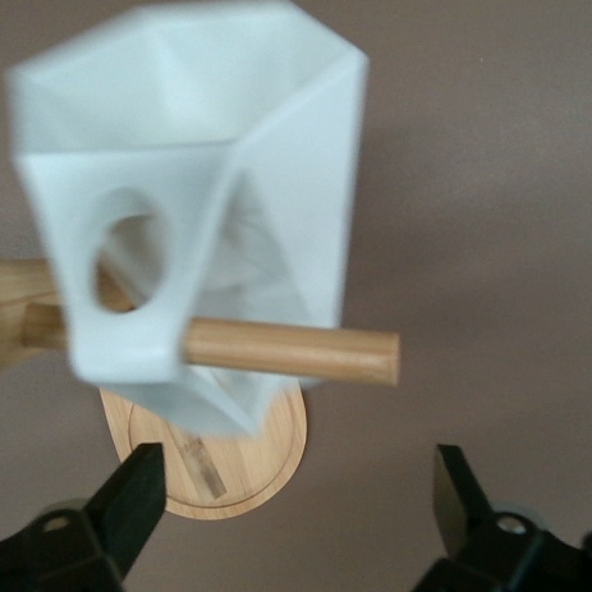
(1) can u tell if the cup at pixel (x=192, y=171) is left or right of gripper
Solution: left
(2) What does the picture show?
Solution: A white, angular, cup-like object hangs on a wooden rod above a round-edged wooden base, with black gripper fingers at the bottom of the view.
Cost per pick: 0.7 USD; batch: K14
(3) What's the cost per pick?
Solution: 0.7 USD
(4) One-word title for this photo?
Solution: Hanging
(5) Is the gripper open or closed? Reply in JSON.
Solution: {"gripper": "open"}
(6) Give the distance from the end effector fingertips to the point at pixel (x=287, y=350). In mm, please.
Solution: 86
